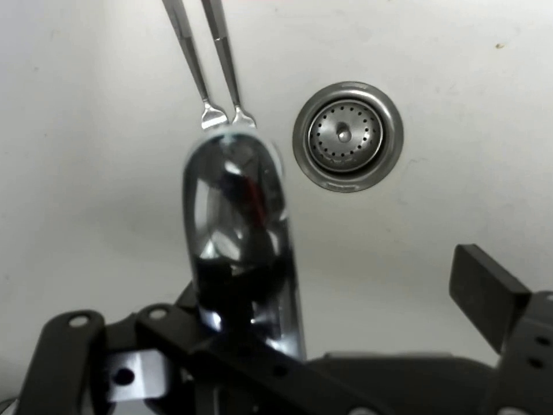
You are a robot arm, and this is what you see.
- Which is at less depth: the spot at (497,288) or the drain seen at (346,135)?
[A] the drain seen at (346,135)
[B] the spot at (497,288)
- B
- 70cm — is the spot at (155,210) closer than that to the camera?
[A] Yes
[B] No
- A
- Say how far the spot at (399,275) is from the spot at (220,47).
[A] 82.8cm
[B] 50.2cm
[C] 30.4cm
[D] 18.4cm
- C
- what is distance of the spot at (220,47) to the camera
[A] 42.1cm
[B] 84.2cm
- A
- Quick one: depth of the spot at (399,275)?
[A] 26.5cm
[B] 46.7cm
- B
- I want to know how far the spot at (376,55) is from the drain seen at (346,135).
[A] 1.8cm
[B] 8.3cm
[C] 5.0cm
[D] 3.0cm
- B
